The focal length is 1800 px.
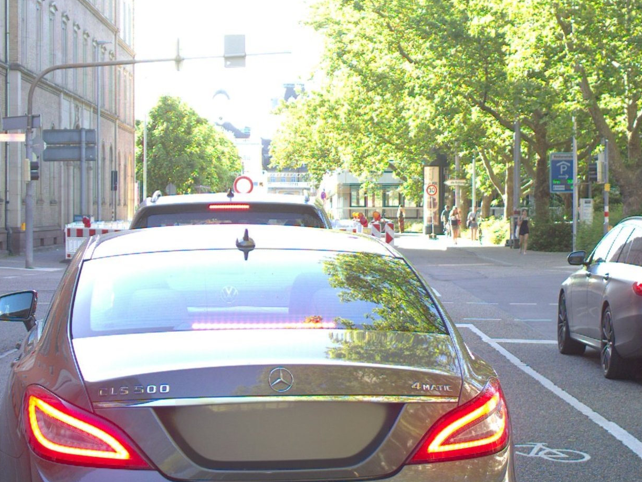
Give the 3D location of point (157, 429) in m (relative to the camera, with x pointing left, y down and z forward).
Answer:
(0.52, 0.59, 5.70)

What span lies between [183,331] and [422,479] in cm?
99

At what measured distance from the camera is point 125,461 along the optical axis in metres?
5.50

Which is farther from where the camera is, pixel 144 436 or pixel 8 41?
pixel 8 41

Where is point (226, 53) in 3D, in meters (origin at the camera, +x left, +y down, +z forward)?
(2.51, -4.94, 47.78)

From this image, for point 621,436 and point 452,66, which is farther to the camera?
point 452,66

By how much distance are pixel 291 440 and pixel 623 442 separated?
6529 millimetres

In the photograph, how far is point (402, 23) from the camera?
72.0 metres

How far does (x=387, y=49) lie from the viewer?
235 feet

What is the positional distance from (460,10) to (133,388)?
61.2m

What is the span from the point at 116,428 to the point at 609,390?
10.3 metres

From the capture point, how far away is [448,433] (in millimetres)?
5820

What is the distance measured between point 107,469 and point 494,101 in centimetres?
6425

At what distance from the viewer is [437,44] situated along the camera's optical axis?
2680 inches

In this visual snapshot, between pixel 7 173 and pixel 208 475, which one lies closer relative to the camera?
pixel 208 475

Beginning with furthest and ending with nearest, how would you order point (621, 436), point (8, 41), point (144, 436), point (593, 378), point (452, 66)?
point (452, 66), point (8, 41), point (593, 378), point (621, 436), point (144, 436)

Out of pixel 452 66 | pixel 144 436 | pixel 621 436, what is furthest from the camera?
pixel 452 66

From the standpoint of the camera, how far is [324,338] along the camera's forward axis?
6.22 metres

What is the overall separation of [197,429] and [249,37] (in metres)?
42.7

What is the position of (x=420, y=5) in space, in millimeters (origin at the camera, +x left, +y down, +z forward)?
(-3913, -9181, 70583)

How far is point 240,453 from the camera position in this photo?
5693 millimetres

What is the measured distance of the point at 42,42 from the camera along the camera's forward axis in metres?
59.2

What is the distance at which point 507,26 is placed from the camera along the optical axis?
56.0 m
